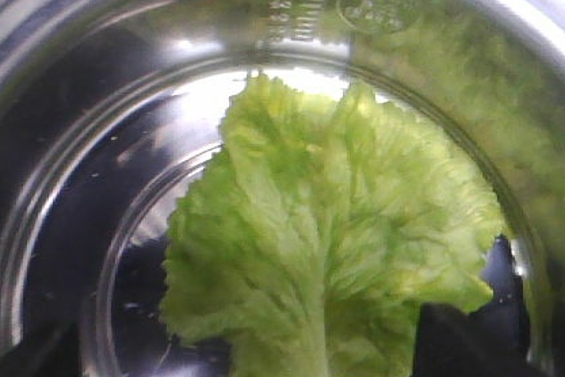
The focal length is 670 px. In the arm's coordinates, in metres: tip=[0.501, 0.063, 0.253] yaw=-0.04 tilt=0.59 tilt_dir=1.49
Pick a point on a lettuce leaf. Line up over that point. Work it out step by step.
Lettuce leaf: at (335, 216)
Going straight down, the gripper lands at: (226, 342)
Error right in the image: about 0.038 m
Error up in the image: about 0.046 m
Image right, in the arm's axes = (cos(yaw), sin(yaw)) = (cos(-0.04), sin(-0.04)) = (0.999, -0.040)
Image up, in the arm's axes = (-sin(yaw), cos(yaw)) = (0.040, 0.999)
Move = error right * image right + error up * image up = 0.038 * (0.999, -0.040) + 0.046 * (0.040, 0.999) = (0.040, 0.044) m
New position = tip + move = (0.501, 0.063) + (0.040, 0.044) = (0.541, 0.107) m
Length of the move = sqrt(0.040^2 + 0.044^2) = 0.059 m
Already lined up (within 0.02 m)? 0.059 >= 0.02, so no
